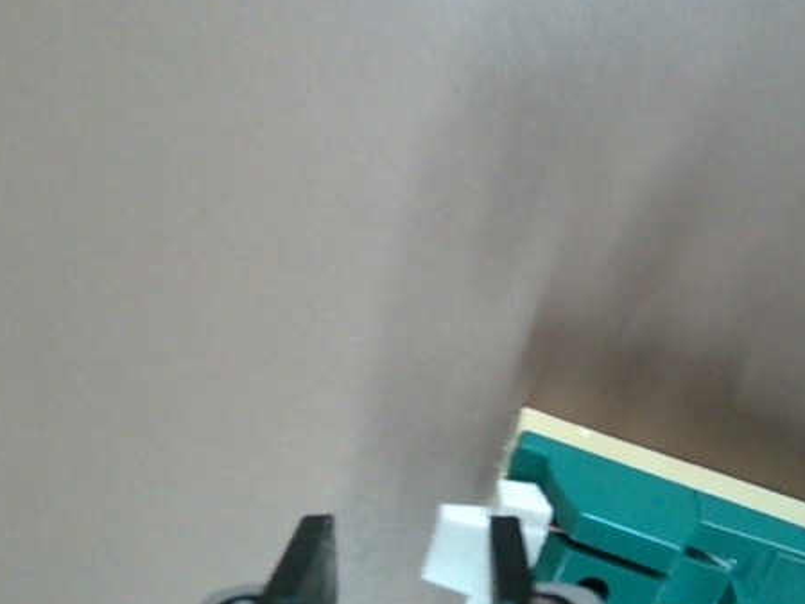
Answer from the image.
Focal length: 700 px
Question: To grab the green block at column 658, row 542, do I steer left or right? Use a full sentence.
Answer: Relative to my fingers, the green block at column 658, row 542 is on my right.

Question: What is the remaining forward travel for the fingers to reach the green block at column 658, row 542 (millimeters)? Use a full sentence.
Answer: In the gripper's forward direction, the gap from the tips to the green block at column 658, row 542 measures 5 millimeters.

